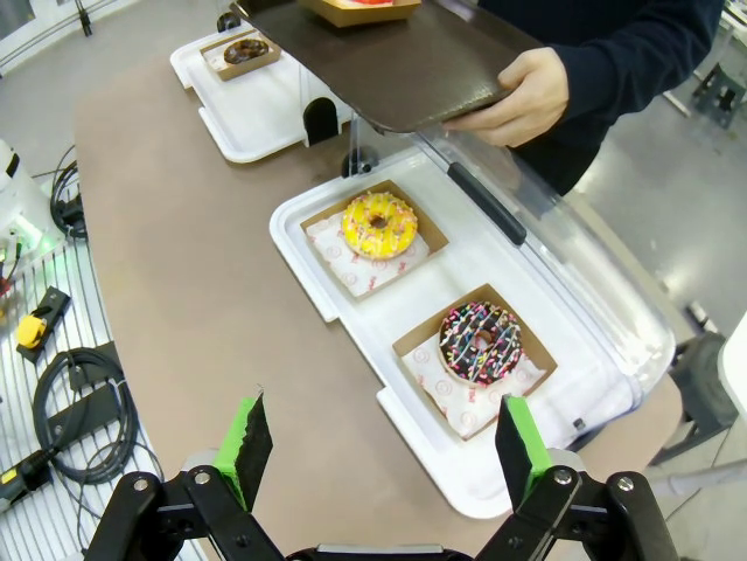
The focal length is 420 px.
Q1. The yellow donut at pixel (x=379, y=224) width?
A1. 92 millimeters

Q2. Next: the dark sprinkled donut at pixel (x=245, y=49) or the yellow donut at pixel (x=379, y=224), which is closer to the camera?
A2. the yellow donut

